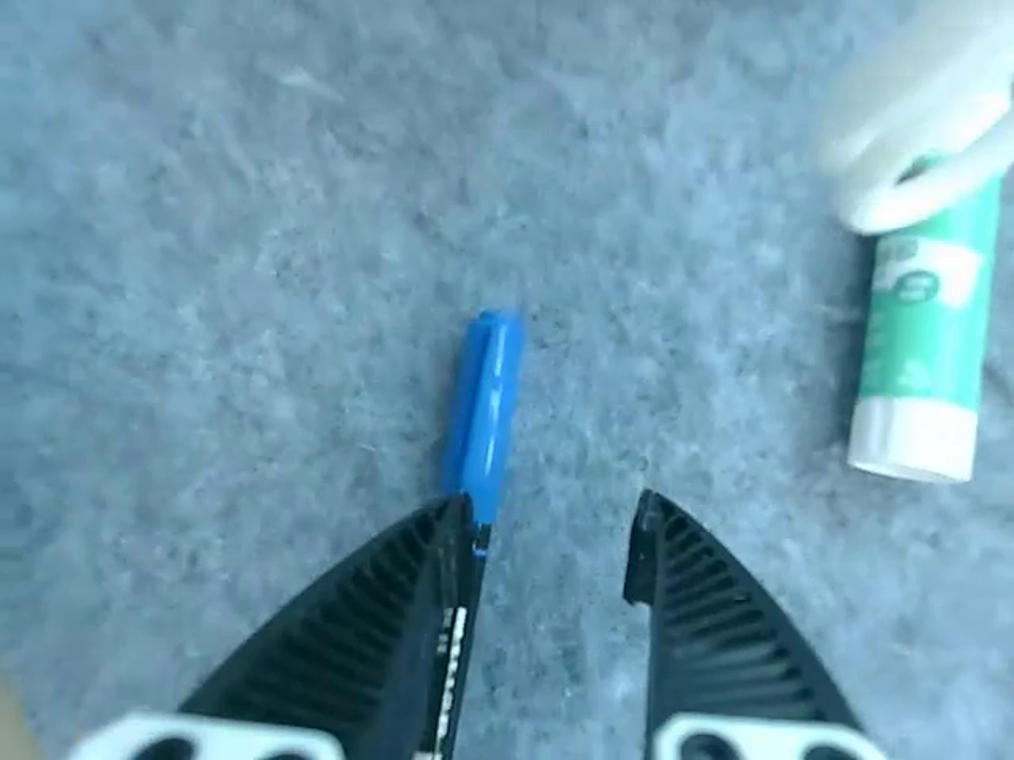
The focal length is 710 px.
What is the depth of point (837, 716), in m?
0.078
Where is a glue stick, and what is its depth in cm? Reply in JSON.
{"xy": [916, 331], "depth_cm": 13.2}
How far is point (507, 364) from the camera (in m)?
0.137
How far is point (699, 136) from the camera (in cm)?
15.5
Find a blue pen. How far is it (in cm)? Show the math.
Pixel: (484, 396)
Edges: (450, 409), (512, 421)
Apparent size = sqrt((512 - 450)^2 + (421 - 409)^2) = 63 px
Physical size: about 1.2 cm
Depth = focal length * physical size / apparent size = 710 * 1.2 / 63 = 13.5 cm
